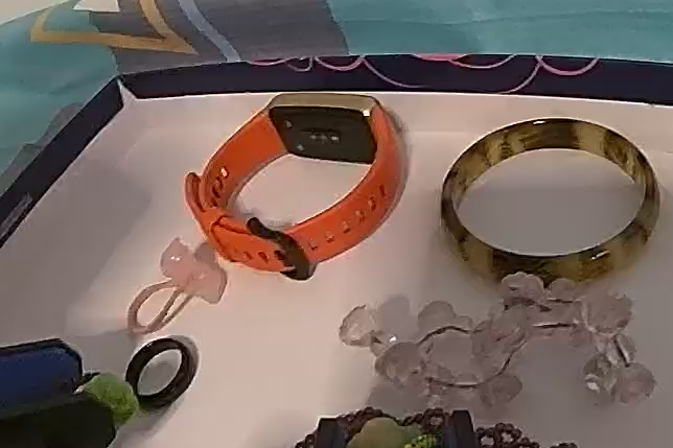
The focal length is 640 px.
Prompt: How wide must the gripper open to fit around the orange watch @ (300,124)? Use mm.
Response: 66 mm

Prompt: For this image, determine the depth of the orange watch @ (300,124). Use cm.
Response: 21.1 cm

